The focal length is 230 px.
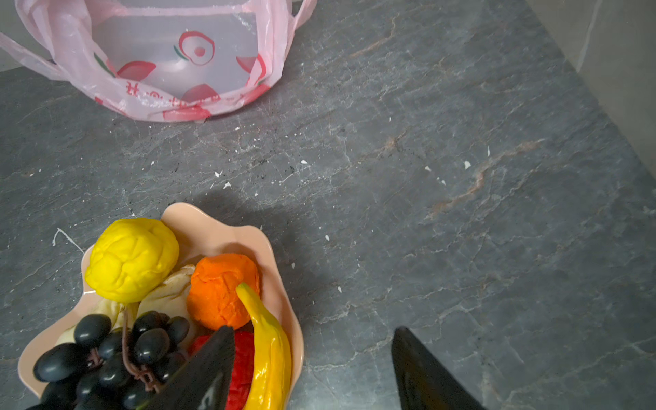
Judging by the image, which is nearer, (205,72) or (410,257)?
(410,257)

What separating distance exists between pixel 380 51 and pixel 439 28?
10.3 cm

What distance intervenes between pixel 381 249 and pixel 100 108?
52.7 centimetres

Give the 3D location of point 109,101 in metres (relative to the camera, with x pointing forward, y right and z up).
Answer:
(0.300, -0.267, 0.127)

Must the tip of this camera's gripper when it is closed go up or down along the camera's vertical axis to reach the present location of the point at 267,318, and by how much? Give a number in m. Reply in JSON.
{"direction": "down", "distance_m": 0.033}

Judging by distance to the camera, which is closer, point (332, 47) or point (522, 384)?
point (522, 384)

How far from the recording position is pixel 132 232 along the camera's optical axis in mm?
202

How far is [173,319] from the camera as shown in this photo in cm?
18.1

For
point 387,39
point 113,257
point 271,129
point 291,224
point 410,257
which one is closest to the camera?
point 113,257

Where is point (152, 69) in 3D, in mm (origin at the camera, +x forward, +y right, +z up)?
(372, -261, 205)

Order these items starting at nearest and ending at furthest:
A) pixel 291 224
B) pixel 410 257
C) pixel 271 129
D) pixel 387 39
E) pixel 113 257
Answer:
pixel 113 257 → pixel 410 257 → pixel 291 224 → pixel 271 129 → pixel 387 39

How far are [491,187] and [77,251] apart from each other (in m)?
0.55

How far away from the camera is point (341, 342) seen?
0.783ft

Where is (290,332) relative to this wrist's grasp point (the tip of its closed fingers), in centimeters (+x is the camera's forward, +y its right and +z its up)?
(9.3, -1.8, -4.7)

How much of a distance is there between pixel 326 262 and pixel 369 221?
70 mm

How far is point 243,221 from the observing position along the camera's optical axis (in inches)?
11.83

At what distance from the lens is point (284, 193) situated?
0.31 metres

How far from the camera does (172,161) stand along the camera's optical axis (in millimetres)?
350

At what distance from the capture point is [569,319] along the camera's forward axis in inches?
8.70

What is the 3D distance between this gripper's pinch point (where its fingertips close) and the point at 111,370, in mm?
132

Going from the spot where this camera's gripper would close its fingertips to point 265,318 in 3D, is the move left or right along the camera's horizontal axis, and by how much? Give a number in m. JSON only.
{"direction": "left", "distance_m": 0.036}

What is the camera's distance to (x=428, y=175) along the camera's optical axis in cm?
29.0

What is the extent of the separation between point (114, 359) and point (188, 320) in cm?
6.6

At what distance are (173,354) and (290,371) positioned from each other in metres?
0.08

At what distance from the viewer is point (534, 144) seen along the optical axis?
0.29m

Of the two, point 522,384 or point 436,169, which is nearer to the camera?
point 522,384

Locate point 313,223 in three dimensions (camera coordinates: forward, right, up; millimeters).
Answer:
(287, 0, -22)
